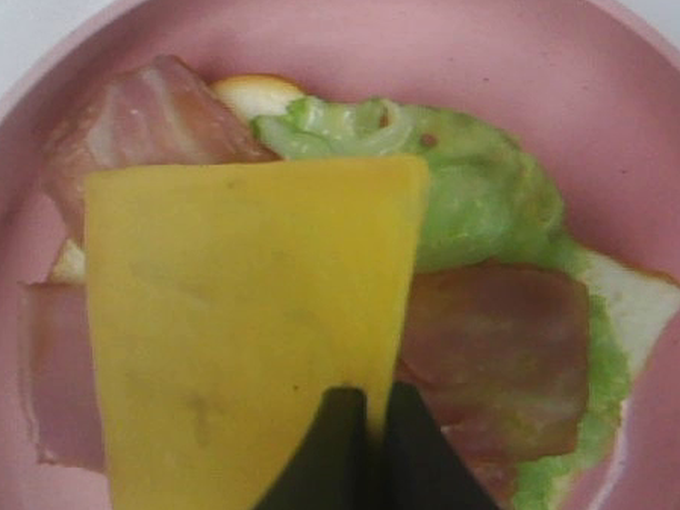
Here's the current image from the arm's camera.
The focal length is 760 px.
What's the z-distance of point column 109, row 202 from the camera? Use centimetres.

14.7 cm

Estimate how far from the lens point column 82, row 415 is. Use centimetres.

16.3 cm

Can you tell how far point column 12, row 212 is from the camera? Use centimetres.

17.3 cm

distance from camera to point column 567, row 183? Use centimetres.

19.1 cm

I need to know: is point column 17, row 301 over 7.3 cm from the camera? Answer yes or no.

yes

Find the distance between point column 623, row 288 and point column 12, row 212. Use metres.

0.141 m

